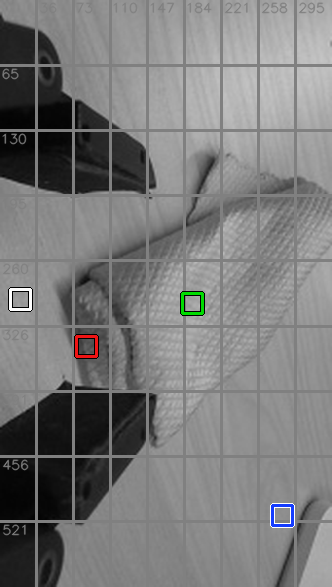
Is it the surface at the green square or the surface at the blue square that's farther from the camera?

The surface at the blue square.

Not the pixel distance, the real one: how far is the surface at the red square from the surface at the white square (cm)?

3 cm.

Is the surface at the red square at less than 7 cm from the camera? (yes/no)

No.

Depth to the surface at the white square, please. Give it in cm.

13 cm.

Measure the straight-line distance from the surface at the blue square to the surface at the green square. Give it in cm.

18 cm.

